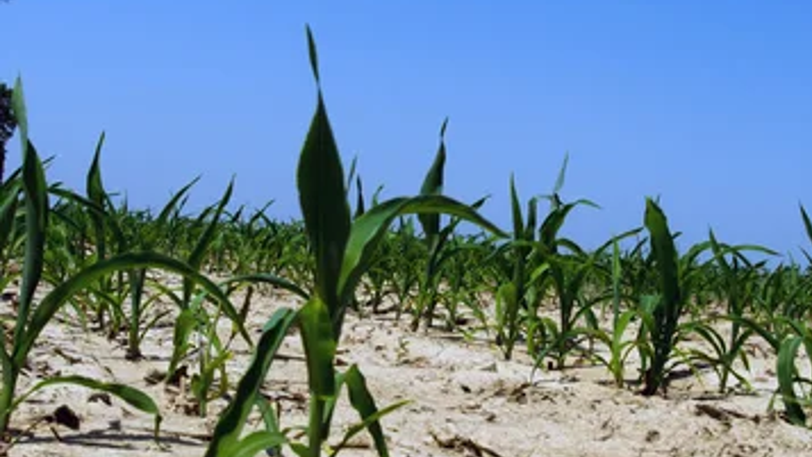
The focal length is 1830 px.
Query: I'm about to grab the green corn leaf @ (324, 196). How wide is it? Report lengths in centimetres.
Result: 2.2 cm
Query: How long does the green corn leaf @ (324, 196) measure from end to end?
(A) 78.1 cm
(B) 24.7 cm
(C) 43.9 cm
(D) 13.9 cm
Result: D
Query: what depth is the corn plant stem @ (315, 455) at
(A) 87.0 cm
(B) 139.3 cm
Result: A
